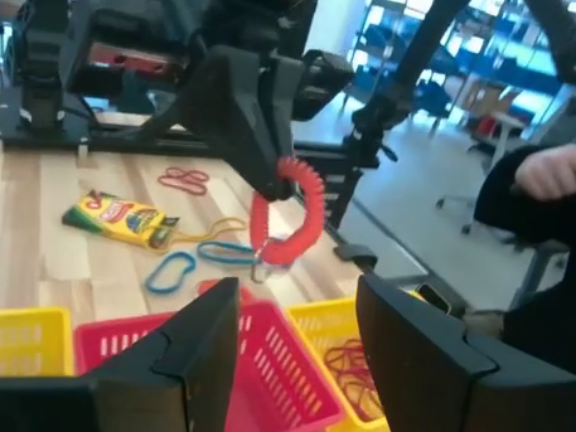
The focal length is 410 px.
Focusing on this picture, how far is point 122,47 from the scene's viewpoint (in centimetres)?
19.1

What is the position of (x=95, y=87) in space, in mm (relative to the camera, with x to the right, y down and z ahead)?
(-98, -65, 202)

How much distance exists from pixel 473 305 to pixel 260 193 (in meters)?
2.18

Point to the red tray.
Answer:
(276, 363)

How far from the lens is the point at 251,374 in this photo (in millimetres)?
333

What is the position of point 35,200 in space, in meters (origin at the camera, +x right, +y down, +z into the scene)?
(-0.295, -0.018, 0.460)

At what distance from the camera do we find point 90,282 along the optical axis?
373mm

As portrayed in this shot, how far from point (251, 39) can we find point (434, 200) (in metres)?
3.28

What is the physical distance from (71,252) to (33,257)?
3.4cm

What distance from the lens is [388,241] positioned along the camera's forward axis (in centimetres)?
247.5

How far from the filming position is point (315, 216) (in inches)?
8.12

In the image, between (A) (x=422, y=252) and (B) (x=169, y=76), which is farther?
(A) (x=422, y=252)

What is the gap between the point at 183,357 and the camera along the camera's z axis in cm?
6.2

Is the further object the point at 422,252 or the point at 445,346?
the point at 422,252

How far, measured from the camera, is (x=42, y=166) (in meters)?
0.53

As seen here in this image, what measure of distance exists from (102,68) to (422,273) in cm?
225.7

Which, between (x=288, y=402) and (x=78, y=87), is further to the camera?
(x=288, y=402)

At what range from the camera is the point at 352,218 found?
8.587 ft
